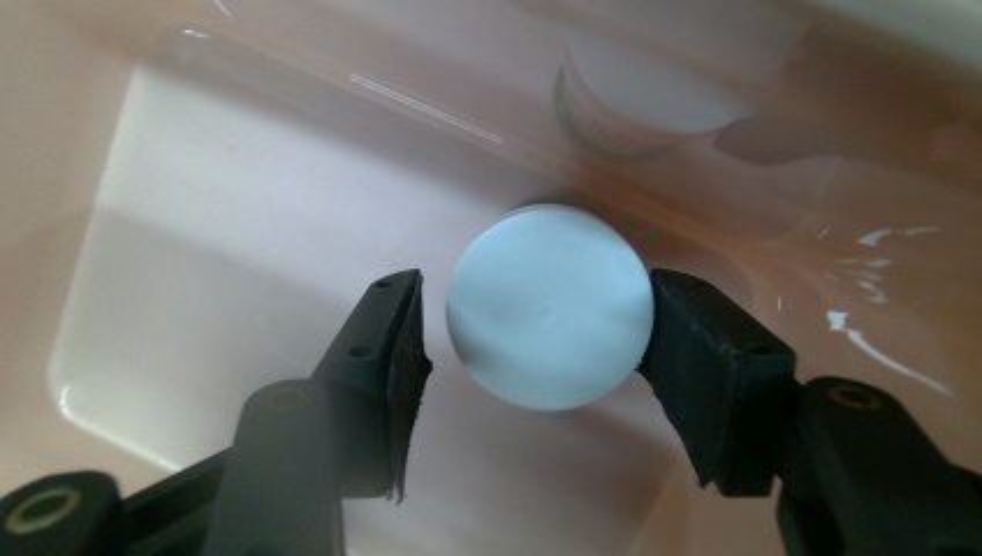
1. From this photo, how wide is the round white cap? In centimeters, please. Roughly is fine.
4 centimeters
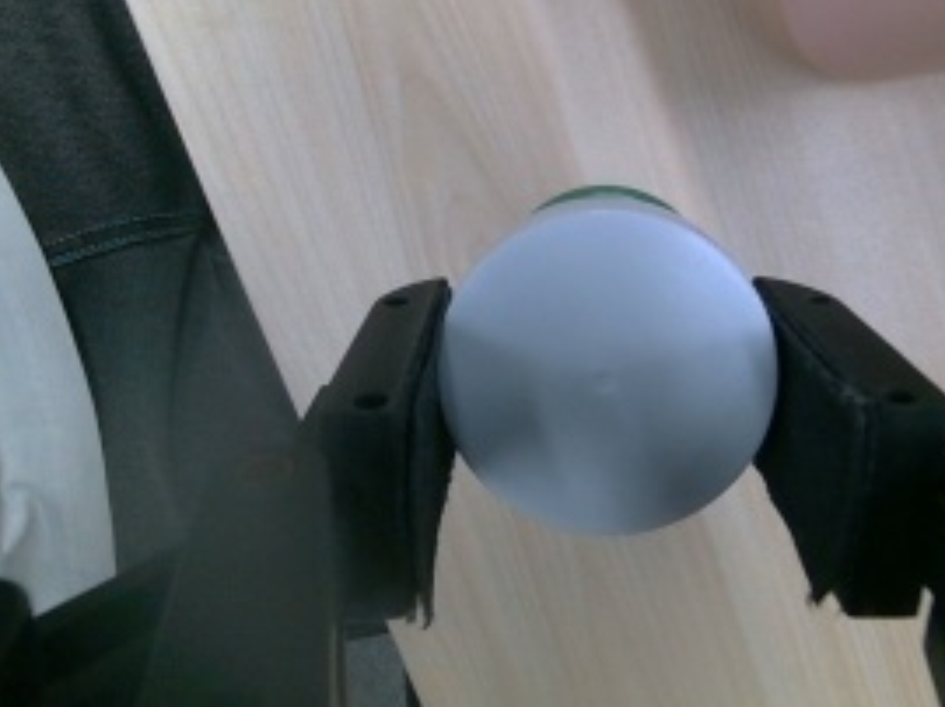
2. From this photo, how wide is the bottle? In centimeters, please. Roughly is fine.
4 centimeters
